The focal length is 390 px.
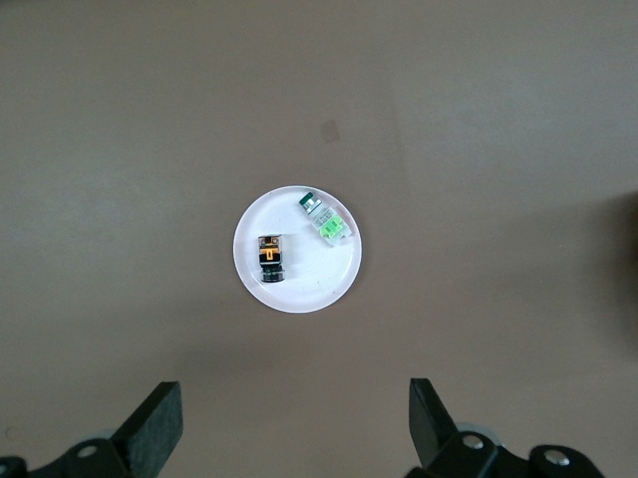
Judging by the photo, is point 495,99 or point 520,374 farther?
point 520,374

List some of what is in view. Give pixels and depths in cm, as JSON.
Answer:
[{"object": "plate", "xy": [310, 293], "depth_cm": 57.7}, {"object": "switch", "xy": [271, 259], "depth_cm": 54.3}]

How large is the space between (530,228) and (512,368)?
215 mm

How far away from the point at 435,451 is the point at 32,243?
26.28 inches

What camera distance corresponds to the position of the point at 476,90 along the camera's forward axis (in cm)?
54.7

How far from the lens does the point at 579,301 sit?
1.877 feet

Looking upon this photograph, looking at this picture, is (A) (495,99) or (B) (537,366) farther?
(B) (537,366)

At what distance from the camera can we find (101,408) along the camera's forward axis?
0.60 metres

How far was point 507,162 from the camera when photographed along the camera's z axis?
0.56 meters

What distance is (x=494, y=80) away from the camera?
545 mm

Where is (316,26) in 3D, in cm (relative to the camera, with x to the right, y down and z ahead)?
(-0.8, -30.8, 54.3)

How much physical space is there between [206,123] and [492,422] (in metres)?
0.62

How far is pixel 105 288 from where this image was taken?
1.920 ft

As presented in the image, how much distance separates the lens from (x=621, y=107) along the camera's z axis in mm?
545

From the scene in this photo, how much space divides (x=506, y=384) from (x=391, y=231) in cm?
29.6

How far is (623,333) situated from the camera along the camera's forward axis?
22.65 inches

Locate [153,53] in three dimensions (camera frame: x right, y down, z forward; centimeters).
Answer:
(-24.3, -27.4, 55.2)
